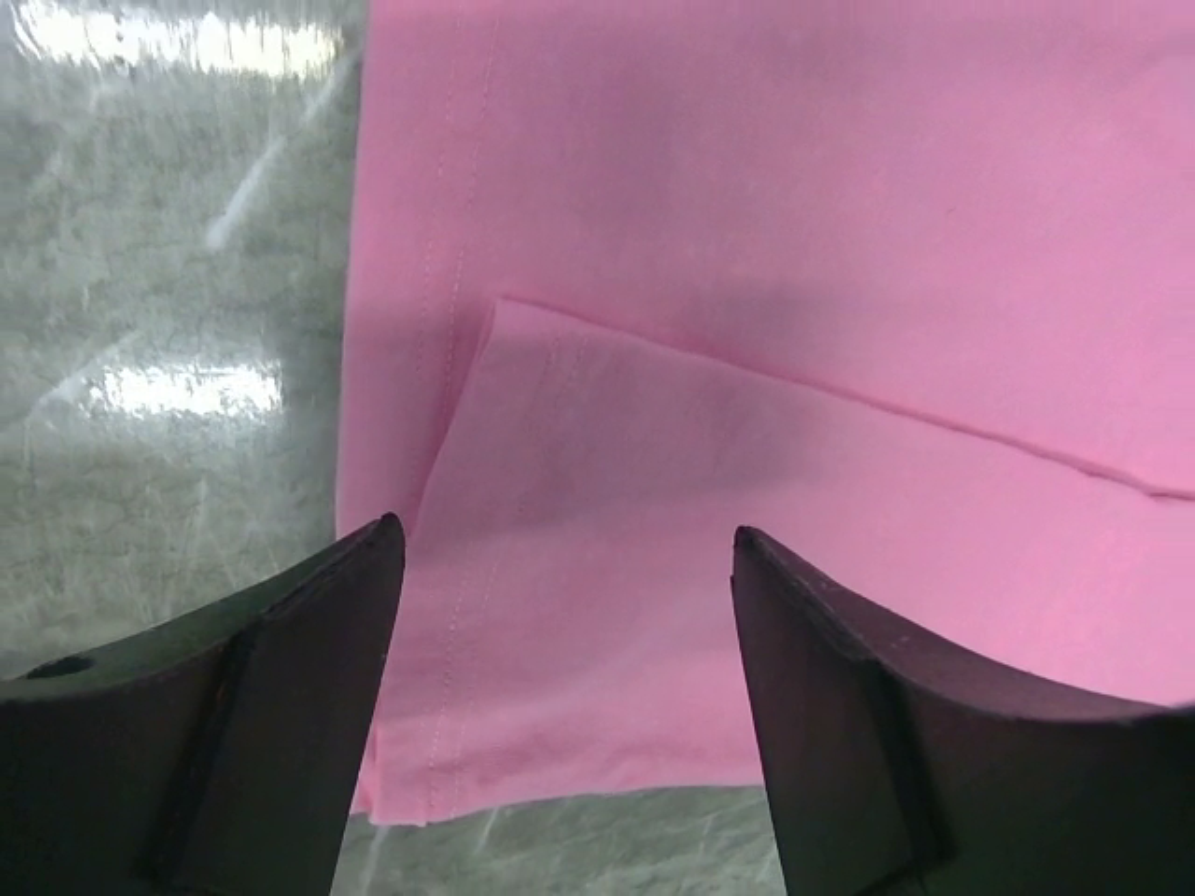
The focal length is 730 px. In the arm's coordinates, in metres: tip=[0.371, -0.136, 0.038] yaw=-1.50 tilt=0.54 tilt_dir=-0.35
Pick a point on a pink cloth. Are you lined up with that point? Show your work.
Pink cloth: at (899, 228)
Going straight down, the gripper lands at: (546, 491)
Offset right in the picture ≈ 0.082 m
Offset up in the picture ≈ 0.058 m
Picture right, in the arm's axes = (cos(yaw), sin(yaw)) = (cos(-1.50), sin(-1.50)) = (0.071, -0.997)
Picture up, in the arm's axes = (-sin(yaw), cos(yaw)) = (0.997, 0.071)
Move = offset right × picture right + offset up × picture up = 0.082 × (0.071, -0.997) + 0.058 × (0.997, 0.071) = (0.064, -0.078) m
Goal = tip + move = (0.371, -0.136) + (0.064, -0.078) = (0.435, -0.214) m
Length of the move = √(0.064² + (-0.078)²) = 0.101 m
Lined up (within 0.02 m)? 0.101 ≥ 0.02, so no
